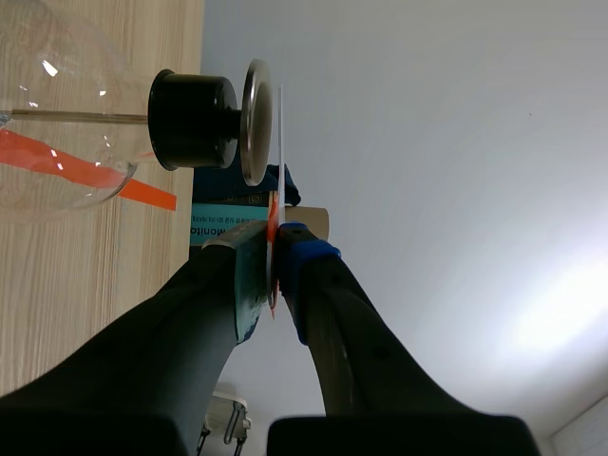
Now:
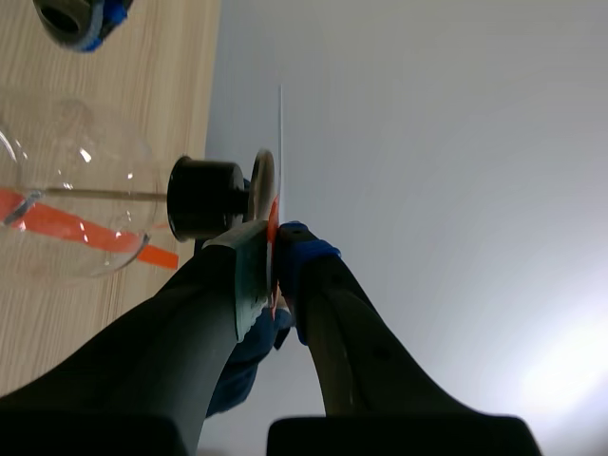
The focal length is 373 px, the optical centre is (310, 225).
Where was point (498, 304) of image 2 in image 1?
[500, 247]
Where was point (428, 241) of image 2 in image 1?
[433, 183]
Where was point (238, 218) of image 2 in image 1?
[232, 143]
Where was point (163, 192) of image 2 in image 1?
[144, 113]
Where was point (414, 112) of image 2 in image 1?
[424, 43]
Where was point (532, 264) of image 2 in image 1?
[537, 207]
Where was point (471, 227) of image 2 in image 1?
[478, 169]
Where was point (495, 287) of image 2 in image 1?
[498, 230]
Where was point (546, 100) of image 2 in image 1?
[570, 28]
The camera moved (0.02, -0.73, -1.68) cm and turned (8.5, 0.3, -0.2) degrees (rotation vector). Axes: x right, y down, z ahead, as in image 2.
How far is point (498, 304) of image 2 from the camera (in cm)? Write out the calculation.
Match in image 1: (500, 247)
Lens distortion: small
With the camera's turn undone = (500, 247) rotated by (-8.5, -0.3, 0.2) degrees = (501, 304)
Disparity in x = 501 - 498 = 3 px, too small to triangulate
Estimated depth: about 119.9 cm
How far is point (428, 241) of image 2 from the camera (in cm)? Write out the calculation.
Match in image 1: (433, 183)
Lens distortion: small
With the camera's turn undone = (433, 183) rotated by (-8.5, -0.3, 0.2) degrees = (430, 239)
Disparity in x = 430 - 428 = 2 px, too small to triangulate
Estimated depth: about 109.0 cm
